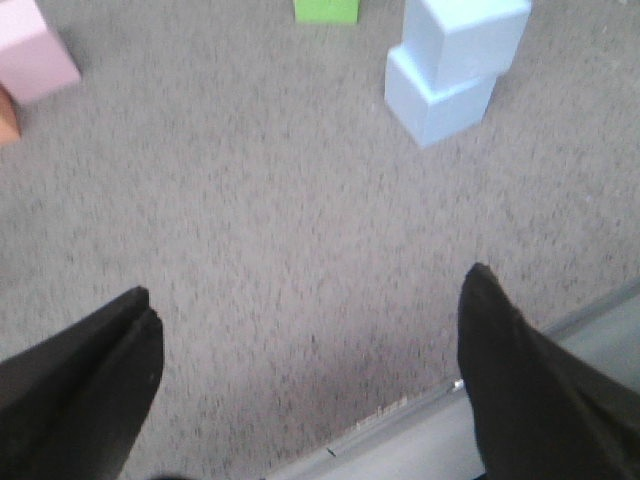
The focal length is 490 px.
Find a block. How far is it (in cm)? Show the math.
Location: (432, 114)
Opposite edges: (385, 87), (481, 119)
Size in the image = √((481 - 385)² + (119 - 87)²) = 101 px
Actual size ≈ 8.3 cm
Distance from the camera = focal length × actual size / size in the image = 490 × 8.3 / 101 = 40.3 cm
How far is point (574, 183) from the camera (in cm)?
38.2
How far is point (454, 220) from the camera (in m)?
0.374
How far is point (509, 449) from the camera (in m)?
0.082
